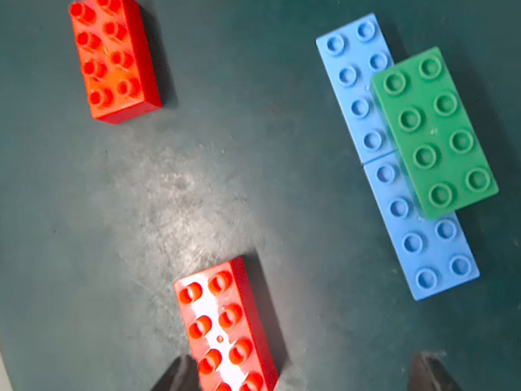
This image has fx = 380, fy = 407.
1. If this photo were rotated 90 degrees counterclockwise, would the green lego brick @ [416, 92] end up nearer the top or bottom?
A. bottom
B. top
B.
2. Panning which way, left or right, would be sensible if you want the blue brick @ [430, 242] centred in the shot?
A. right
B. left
A.
